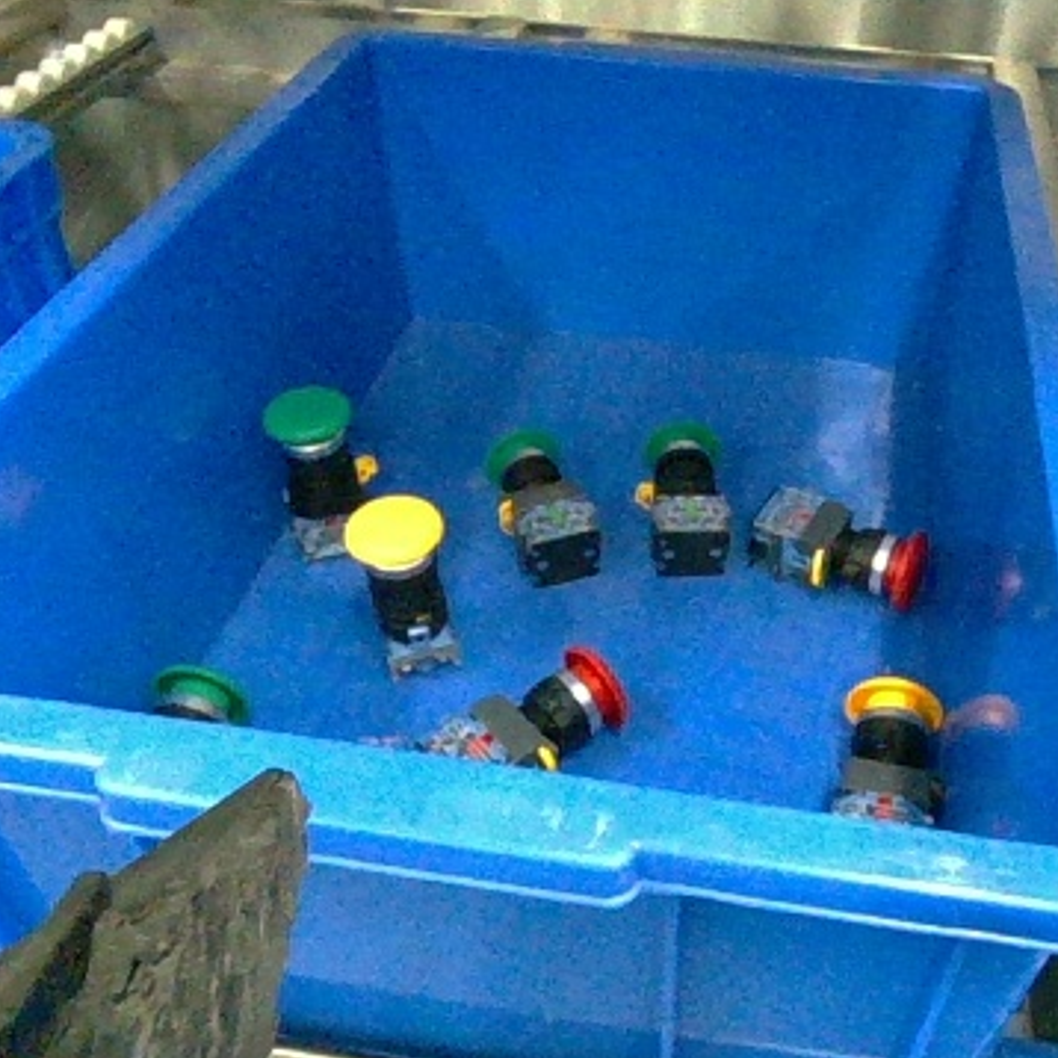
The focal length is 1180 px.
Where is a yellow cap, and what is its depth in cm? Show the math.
Location: (394, 536)
Edge pixels: (346, 546), (441, 523)
Apparent span = √((441 − 346)² + (546 − 523)²) = 98 px
Real span ≈ 3.9 cm
Depth = focal length × real span / apparent span = 1180 × 3.9 / 98 = 47.0 cm
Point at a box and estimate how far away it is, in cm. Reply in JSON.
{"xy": [598, 885], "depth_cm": 24.1}
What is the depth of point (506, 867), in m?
0.241
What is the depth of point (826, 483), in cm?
62.5
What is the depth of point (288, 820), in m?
0.097
